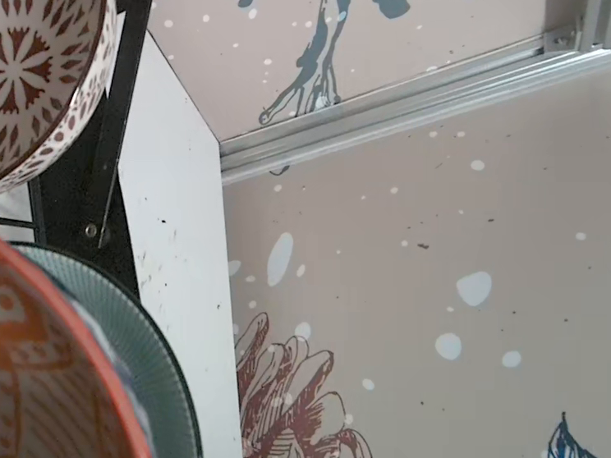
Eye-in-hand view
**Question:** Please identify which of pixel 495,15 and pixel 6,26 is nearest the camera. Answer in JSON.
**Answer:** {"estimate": "pixel 6,26"}

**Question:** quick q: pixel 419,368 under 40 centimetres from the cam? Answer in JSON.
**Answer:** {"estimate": false}

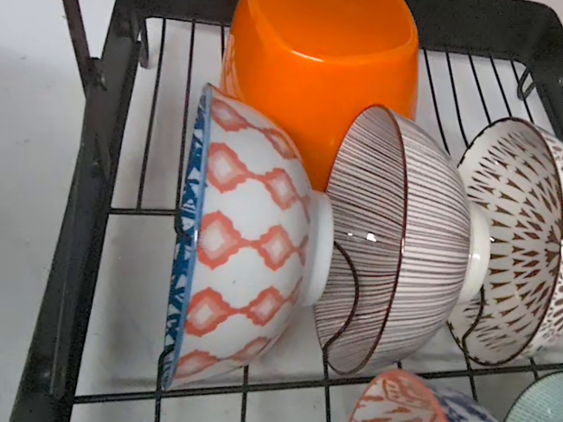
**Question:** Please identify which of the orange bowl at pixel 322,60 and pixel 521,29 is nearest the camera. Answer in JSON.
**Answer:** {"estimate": "orange bowl at pixel 322,60"}

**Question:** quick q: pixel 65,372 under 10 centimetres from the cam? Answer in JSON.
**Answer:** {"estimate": false}

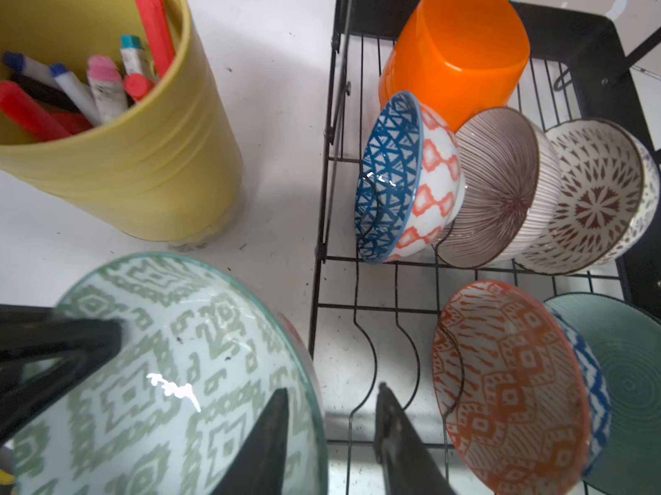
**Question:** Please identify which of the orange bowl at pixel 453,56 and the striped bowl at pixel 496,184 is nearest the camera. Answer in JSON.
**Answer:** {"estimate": "orange bowl"}

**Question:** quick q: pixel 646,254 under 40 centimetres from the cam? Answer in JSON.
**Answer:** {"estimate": true}

